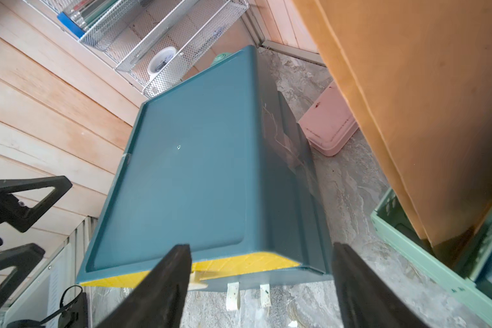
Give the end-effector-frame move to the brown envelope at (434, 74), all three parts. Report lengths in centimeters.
right by 9.1 centimetres, up by 6.2 centimetres, forward by 5.4 centimetres

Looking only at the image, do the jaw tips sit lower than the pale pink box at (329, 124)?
yes

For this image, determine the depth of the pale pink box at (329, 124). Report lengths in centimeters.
~37.8 centimetres

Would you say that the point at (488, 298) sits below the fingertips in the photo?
yes

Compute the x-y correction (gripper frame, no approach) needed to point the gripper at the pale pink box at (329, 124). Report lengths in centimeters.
right by 11.4 centimetres, down by 7.0 centimetres

